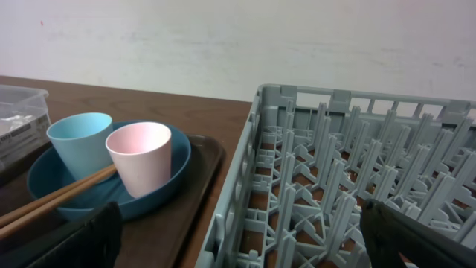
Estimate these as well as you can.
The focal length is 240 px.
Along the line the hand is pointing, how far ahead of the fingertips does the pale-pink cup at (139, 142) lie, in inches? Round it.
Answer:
~9 in
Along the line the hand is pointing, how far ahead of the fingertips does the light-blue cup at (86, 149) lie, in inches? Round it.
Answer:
~7 in
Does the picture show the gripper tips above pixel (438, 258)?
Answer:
Yes
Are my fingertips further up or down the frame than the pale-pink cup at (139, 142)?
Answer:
Down
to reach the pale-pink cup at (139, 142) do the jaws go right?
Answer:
No
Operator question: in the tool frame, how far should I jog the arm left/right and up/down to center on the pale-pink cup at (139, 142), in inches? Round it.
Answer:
Left by 5 in, down by 3 in
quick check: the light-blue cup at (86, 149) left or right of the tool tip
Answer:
Left
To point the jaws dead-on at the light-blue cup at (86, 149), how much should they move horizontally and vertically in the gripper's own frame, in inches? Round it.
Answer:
Left by 7 in, down by 3 in
